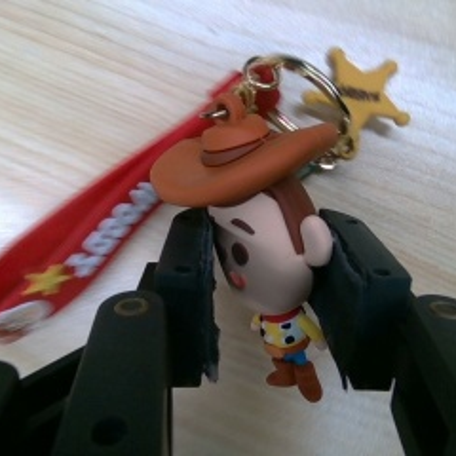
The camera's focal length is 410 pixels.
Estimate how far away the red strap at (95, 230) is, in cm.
12.1
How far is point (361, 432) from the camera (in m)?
0.126
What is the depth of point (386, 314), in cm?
7.4
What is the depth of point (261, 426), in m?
0.126
